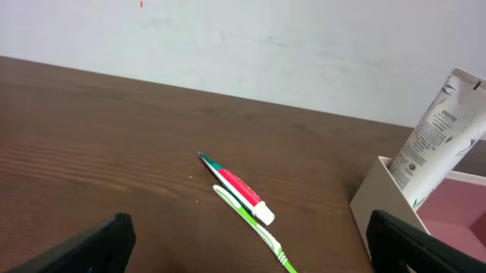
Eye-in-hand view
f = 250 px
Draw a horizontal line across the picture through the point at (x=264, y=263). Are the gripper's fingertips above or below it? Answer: Above.
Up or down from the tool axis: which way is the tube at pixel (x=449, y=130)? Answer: Down.
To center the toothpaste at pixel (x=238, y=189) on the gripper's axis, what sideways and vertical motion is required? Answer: 8 mm left, 131 mm down.
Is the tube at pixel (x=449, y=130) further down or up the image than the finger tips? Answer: Up.
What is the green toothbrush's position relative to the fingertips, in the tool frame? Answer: 33 mm right, 157 mm down, 122 mm forward.
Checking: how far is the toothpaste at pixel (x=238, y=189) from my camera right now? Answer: 322 mm.
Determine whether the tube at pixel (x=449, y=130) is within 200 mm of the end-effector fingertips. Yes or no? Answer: No.
